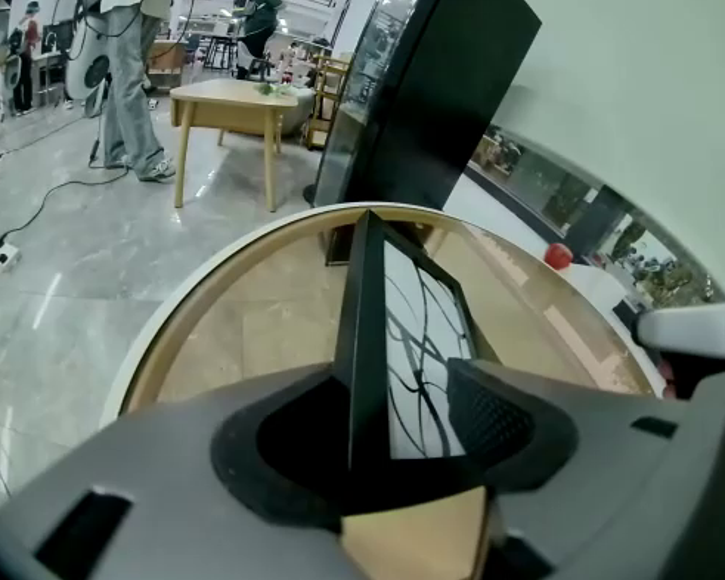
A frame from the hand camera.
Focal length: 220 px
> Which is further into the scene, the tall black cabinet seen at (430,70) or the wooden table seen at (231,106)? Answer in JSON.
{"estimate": "wooden table"}
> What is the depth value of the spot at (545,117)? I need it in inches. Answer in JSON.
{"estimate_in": 19}
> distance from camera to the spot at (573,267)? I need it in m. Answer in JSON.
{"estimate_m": 0.42}
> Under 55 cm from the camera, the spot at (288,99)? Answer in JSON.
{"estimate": false}
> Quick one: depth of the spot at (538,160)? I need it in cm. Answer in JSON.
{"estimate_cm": 66}
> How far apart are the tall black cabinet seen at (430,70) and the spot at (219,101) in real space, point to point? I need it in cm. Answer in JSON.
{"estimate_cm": 65}
